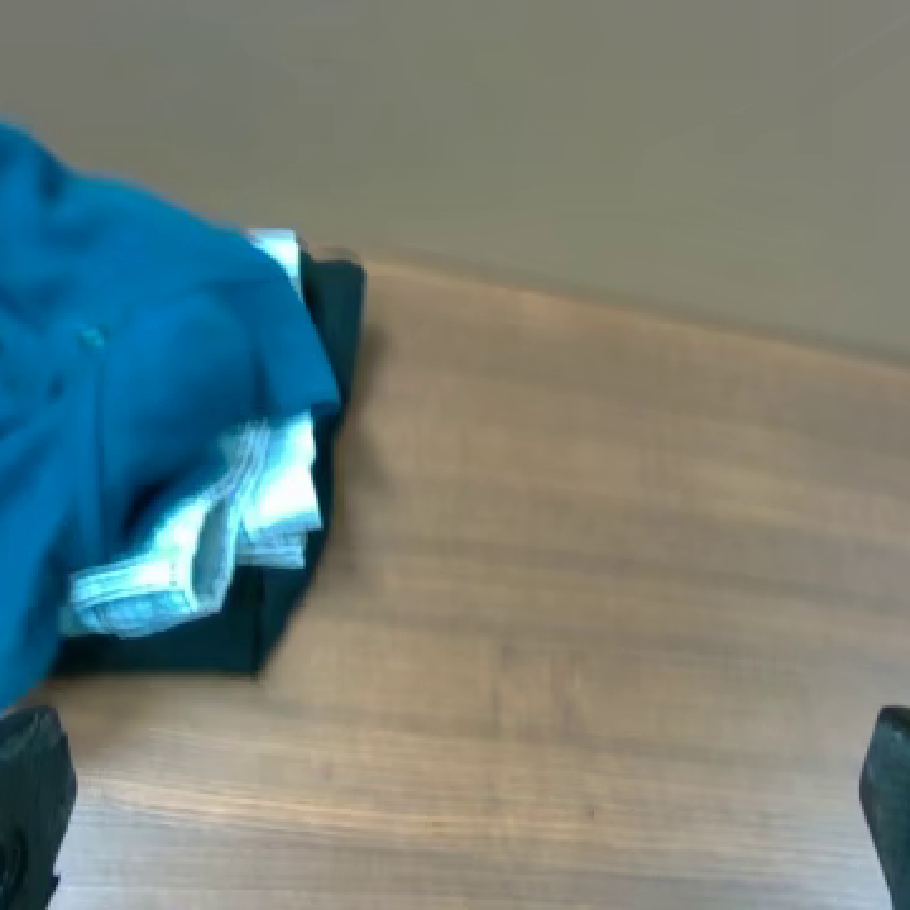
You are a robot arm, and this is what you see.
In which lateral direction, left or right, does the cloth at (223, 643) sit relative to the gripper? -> The cloth at (223, 643)? left.
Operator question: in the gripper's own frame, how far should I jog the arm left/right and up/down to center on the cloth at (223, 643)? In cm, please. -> Move the gripper 10.9 cm left and 15.8 cm down.
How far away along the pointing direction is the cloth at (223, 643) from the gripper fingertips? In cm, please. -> 21.5 cm forward.
